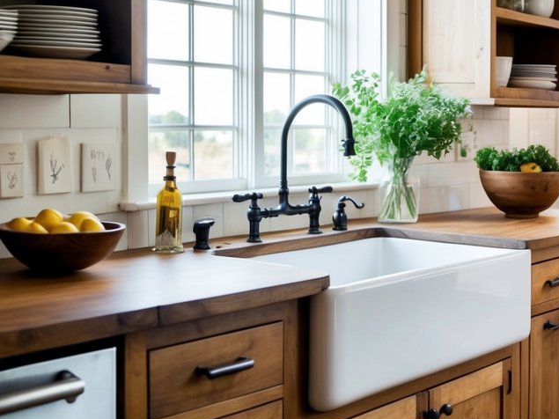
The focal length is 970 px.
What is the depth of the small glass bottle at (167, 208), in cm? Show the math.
Opposite edges: (169, 151), (169, 253)
Actual span ≈ 25.0 cm
Span in the image = 253 − 151 = 102 px
Distance = focal length × actual span ÷ span in the image = 970 × 25.0 ÷ 102 = 237.7 cm
